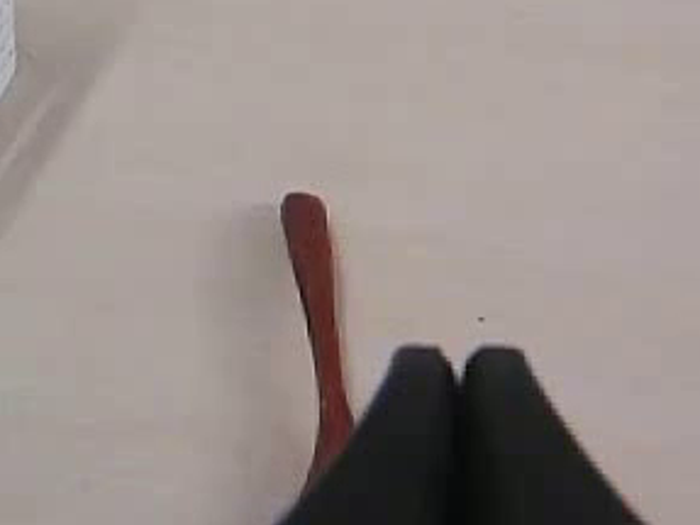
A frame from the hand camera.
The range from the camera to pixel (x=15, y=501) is 33.8 centimetres.
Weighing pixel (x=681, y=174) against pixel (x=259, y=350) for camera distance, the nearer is pixel (x=259, y=350).
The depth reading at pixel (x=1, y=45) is 47.6 centimetres.
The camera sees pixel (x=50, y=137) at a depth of 46.3 centimetres.
